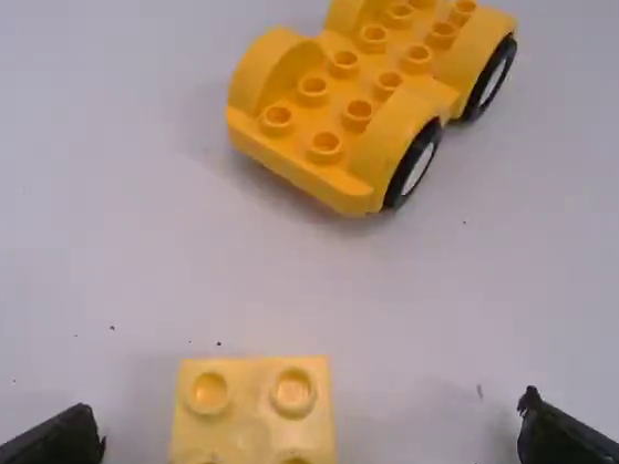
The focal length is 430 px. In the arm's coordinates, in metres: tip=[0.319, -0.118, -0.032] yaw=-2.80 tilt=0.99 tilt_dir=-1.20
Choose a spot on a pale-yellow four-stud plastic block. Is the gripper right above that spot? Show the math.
Pale-yellow four-stud plastic block: pixel (251, 433)
Where the gripper would land: (310, 426)
Offset right in the image ≈ -0.010 m
Offset up in the image ≈ -0.004 m
Image right, in the arm's axes = (cos(yaw), sin(yaw)) = (cos(-2.80), sin(-2.80)) = (-0.942, -0.335)
Image up, in the arm's axes = (-sin(yaw), cos(yaw)) = (0.335, -0.942)
Move = offset right × image right + offset up × image up = -0.010 × (-0.942, -0.335) + (-0.004) × (0.335, -0.942) = (0.008, 0.007) m
Target = tip + move = (0.319, -0.118) + (0.008, 0.007) = (0.327, -0.111) m
Distance to move = √(0.008² + 0.007²) = 0.011 m
Lined up (within 0.02 m)? 0.011 < 0.02, so yes
